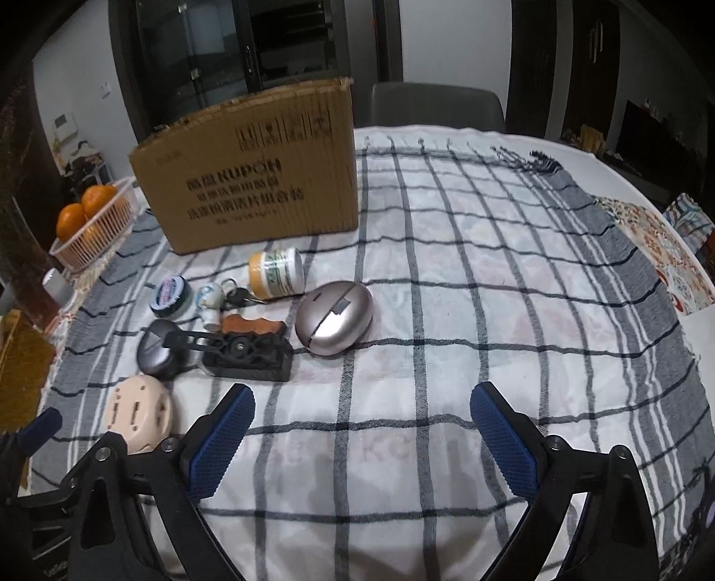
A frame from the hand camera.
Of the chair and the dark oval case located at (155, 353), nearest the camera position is the dark oval case.
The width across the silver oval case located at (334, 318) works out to 6cm.
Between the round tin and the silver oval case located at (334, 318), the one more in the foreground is the silver oval case.
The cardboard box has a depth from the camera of 22cm.
